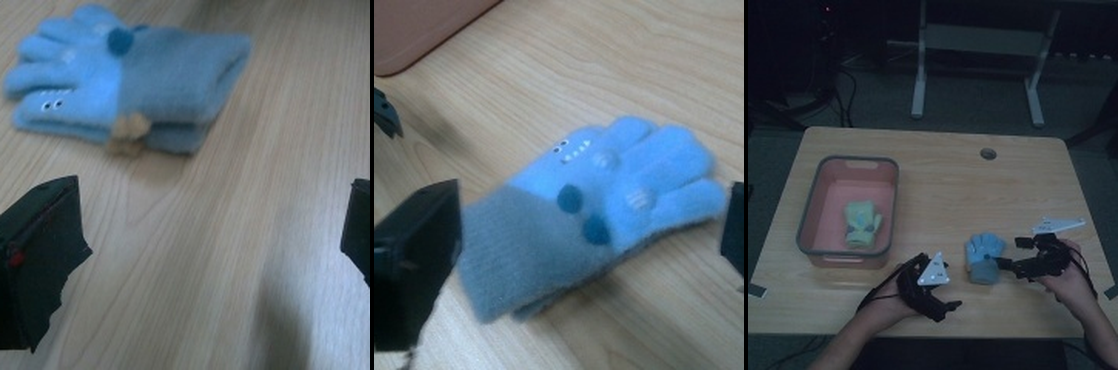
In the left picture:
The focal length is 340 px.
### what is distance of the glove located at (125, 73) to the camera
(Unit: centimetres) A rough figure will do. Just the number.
16

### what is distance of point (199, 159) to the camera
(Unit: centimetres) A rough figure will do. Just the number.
16

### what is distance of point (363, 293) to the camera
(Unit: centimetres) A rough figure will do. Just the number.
12

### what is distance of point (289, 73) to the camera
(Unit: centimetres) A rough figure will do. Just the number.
19

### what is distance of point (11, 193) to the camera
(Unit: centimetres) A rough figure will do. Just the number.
16

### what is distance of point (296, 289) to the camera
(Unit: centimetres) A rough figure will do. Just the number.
13

